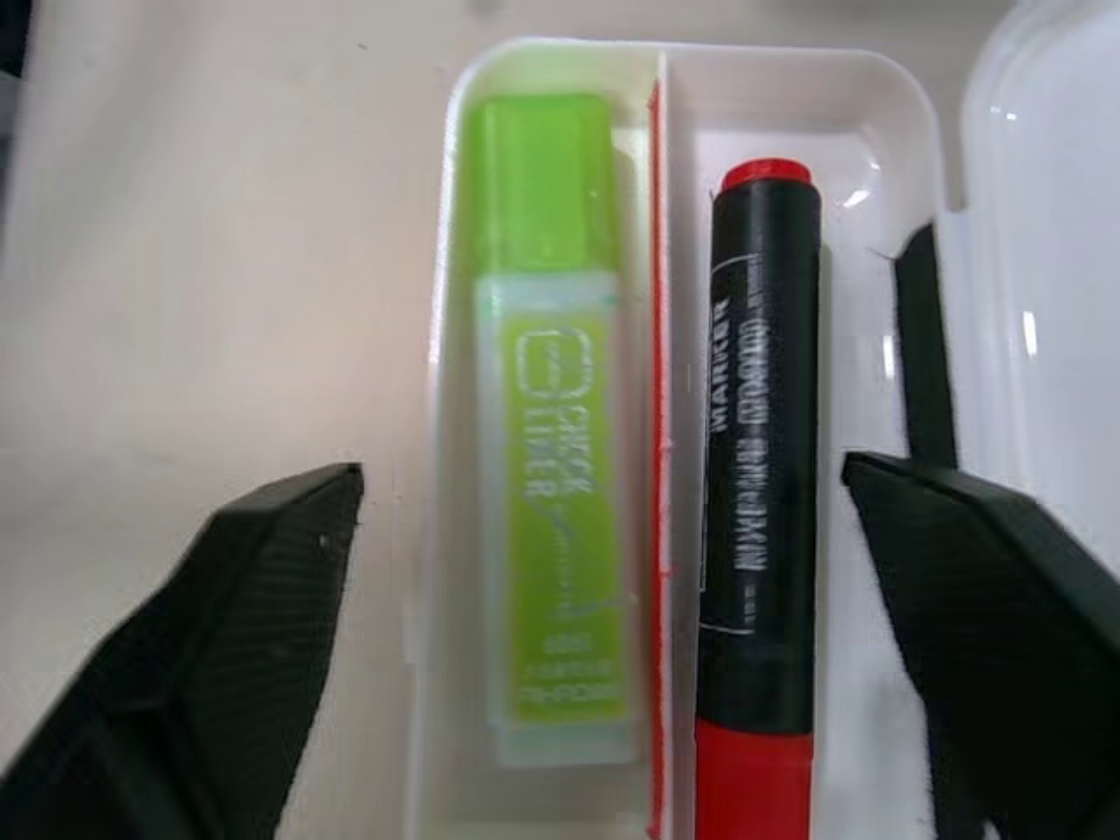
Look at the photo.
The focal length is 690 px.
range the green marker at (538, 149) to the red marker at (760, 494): 73 millimetres
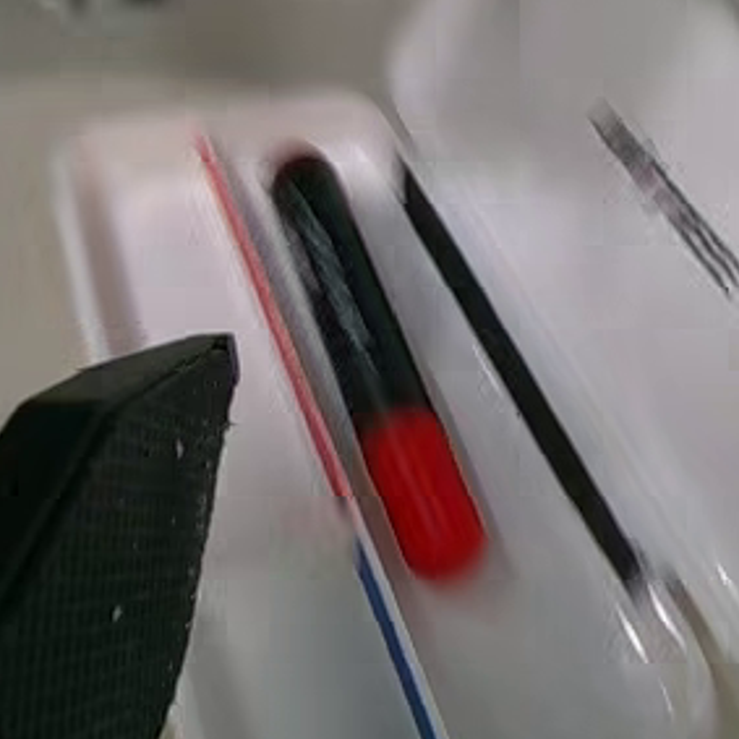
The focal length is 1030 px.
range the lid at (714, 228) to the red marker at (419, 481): 77 millimetres
